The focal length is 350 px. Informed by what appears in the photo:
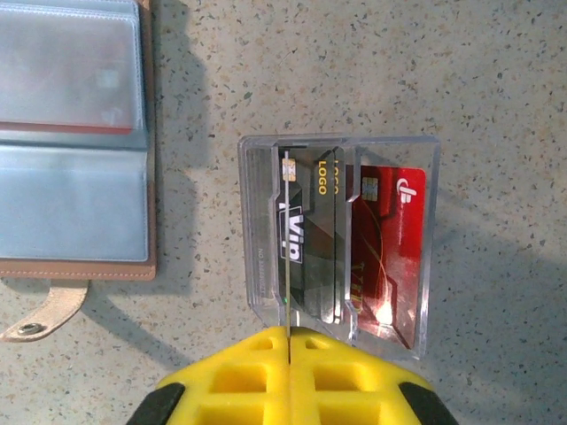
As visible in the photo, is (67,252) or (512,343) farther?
(512,343)

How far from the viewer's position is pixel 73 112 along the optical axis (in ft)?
0.569

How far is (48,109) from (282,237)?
13.4 centimetres

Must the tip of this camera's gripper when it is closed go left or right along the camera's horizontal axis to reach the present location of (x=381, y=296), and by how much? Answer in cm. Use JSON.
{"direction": "right", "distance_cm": 4.5}

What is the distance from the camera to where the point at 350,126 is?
19.6 cm

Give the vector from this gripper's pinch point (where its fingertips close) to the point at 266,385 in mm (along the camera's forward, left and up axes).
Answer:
(-27, 5, 2)

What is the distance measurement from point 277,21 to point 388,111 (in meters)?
0.077

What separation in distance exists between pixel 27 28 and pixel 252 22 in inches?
4.25

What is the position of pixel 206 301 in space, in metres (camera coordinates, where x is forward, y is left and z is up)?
(0.215, 0.048, -0.053)

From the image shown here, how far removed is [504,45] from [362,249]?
0.464 ft

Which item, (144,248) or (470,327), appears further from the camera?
(470,327)

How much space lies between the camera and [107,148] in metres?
0.180

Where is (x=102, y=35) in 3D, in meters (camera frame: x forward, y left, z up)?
(0.167, 0.089, 0.088)

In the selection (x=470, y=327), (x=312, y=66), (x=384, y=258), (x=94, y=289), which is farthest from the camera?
(x=470, y=327)

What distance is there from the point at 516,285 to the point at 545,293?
23mm

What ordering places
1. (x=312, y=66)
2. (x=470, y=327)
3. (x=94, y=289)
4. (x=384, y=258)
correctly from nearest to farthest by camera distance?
(x=384, y=258) → (x=312, y=66) → (x=94, y=289) → (x=470, y=327)

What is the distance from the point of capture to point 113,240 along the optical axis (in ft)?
0.632

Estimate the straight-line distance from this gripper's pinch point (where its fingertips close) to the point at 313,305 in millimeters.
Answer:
85

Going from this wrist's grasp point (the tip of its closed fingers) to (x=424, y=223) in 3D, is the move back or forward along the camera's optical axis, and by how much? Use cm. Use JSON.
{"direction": "forward", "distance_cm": 5.3}

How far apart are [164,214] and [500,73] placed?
208 millimetres

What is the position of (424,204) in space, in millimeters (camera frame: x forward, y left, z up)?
(144, -58, 5)

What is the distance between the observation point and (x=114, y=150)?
181 mm

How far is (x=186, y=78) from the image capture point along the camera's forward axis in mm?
184

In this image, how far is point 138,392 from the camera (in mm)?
227

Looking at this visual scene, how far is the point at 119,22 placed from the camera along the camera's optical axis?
167 millimetres

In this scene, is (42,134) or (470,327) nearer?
(42,134)

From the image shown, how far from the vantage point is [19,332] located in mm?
167
